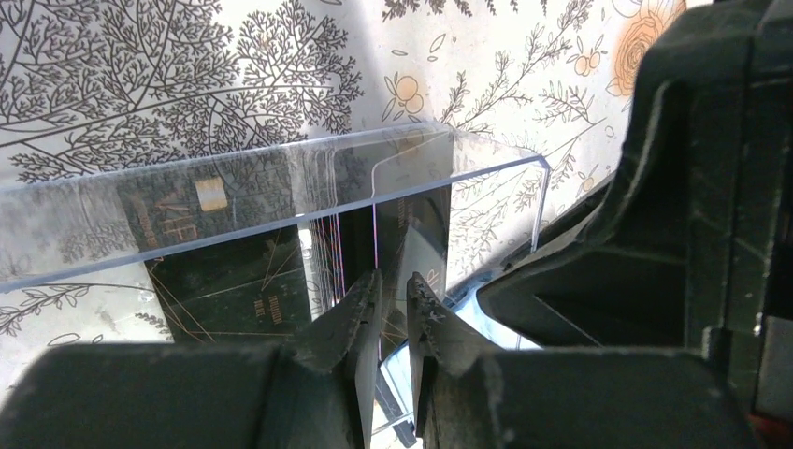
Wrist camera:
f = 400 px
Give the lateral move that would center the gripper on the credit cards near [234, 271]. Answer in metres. Left by 0.062 m
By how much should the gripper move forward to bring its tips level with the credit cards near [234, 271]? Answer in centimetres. 0.6 cm
